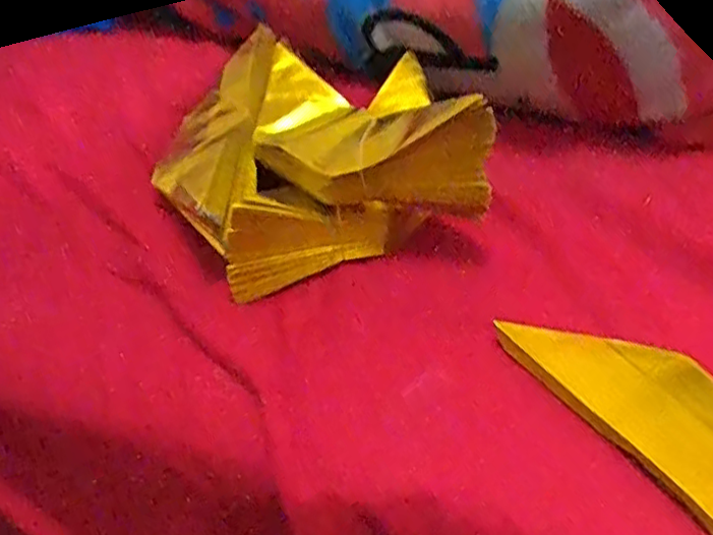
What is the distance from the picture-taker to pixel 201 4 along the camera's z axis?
1.091ft

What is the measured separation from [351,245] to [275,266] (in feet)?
0.136

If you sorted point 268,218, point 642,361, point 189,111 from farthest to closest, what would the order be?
1. point 189,111
2. point 268,218
3. point 642,361

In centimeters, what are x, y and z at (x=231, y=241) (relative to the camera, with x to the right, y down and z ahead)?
(-6.4, -1.3, 35.0)

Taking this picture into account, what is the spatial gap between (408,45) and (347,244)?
0.158 metres

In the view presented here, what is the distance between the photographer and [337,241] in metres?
0.356

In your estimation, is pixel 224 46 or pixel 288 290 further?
pixel 224 46

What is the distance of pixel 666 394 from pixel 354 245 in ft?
0.534

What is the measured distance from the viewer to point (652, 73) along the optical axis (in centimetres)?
39.0

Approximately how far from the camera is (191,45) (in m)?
0.335

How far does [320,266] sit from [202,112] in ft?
0.414

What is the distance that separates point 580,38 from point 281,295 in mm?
216

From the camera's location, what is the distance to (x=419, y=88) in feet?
1.413

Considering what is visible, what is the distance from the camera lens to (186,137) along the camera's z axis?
0.413 meters

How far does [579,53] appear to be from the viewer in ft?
1.236

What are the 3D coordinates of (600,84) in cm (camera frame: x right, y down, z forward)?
(13.8, -10.3, 38.4)

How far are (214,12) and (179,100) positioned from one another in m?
0.054

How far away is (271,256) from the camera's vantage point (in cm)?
35.3

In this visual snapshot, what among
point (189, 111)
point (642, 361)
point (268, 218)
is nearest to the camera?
point (642, 361)

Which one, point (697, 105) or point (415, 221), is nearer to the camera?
point (415, 221)

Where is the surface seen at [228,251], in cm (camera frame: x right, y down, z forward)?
(-6.7, -0.8, 35.6)

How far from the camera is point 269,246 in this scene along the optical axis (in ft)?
1.155

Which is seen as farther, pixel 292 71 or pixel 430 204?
pixel 292 71
